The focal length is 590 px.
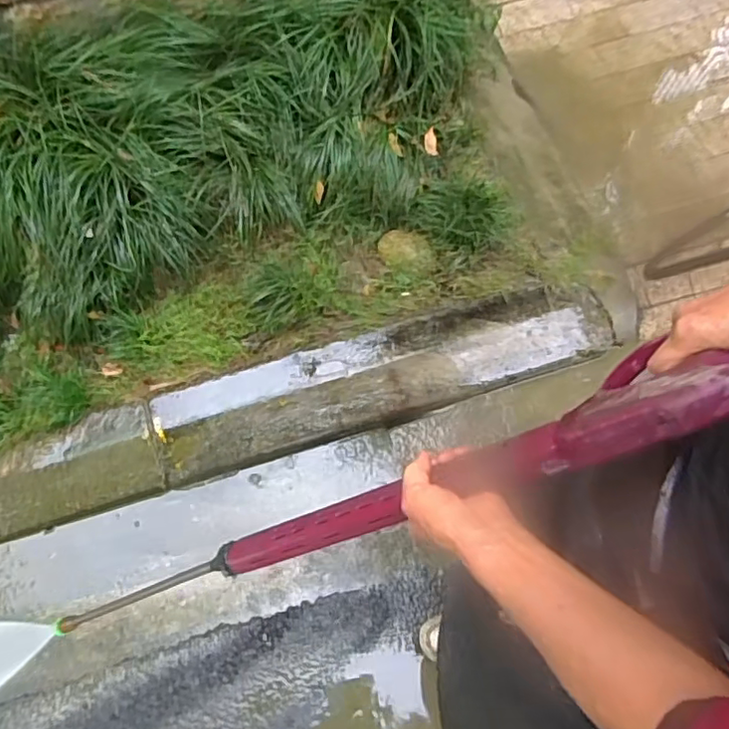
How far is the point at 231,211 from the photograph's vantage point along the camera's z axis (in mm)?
1229

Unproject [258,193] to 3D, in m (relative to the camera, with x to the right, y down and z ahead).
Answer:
(-0.221, -0.352, 1.211)

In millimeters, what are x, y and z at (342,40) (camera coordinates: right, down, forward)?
(-45, -628, 1158)

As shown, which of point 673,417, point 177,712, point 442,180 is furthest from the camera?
point 442,180

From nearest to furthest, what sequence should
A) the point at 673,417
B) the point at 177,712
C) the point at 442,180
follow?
the point at 673,417, the point at 177,712, the point at 442,180

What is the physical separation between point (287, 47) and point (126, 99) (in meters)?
0.333

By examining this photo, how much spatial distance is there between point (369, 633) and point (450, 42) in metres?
1.241

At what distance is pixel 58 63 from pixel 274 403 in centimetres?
78.3

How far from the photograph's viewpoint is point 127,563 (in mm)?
1184

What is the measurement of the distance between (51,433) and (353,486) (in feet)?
2.053

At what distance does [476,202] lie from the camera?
118.8cm

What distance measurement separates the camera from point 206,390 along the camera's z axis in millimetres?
1198

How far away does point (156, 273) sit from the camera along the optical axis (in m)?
1.236

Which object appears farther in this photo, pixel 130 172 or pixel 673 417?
pixel 130 172

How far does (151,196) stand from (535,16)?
1.080 meters

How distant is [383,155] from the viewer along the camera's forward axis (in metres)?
1.218

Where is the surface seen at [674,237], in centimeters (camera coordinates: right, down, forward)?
(69.4, -28.5, 137.7)

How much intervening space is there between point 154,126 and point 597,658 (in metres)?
1.165

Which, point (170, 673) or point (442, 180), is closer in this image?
point (170, 673)

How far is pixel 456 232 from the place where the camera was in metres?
1.193

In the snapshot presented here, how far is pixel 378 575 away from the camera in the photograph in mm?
1179

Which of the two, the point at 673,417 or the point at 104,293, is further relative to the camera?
the point at 104,293

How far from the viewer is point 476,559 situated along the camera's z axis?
1.501 feet
